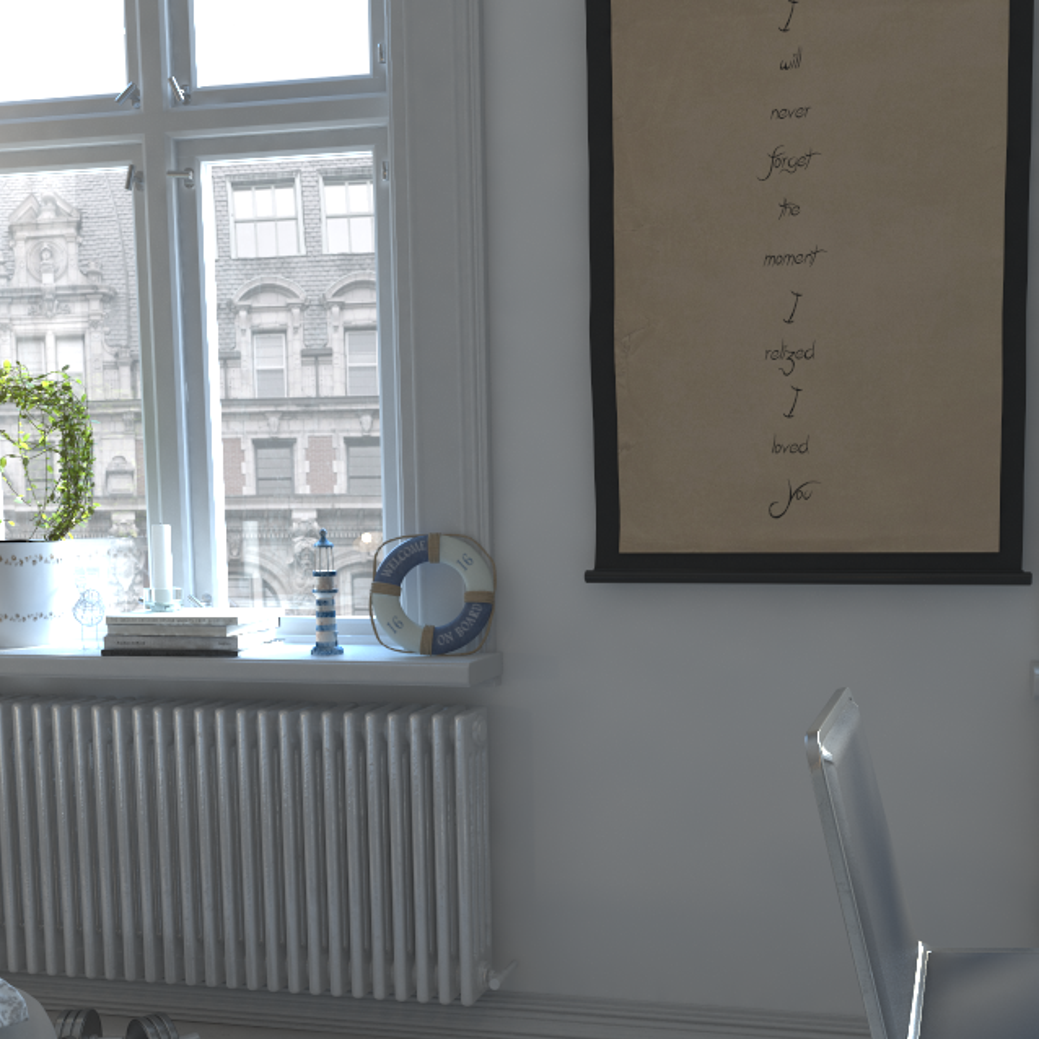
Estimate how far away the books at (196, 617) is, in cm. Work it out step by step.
Edge pixels: (106, 615), (279, 617)
Actual size: about 33.5 cm
Apparent size = sqrt((279 - 106)^2 + (617 - 615)^2) = 173 px
Focal length: about 1440 px
Depth = focal length * actual size / apparent size = 1440 * 33.5 / 173 = 278.8 cm
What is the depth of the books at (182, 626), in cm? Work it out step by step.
Edge pixels: (105, 625), (278, 625)
Actual size: about 33.6 cm
Apparent size = 278 - 105 = 173 px
Depth = focal length * actual size / apparent size = 1440 * 33.6 / 173 = 279.7 cm
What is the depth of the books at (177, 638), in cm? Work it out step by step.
Edge pixels: (104, 636), (274, 635)
Actual size: about 33.1 cm
Apparent size = sqrt((274 - 104)^2 + (636 - 635)^2) = 170 px
Depth = focal length * actual size / apparent size = 1440 * 33.1 / 170 = 280.4 cm
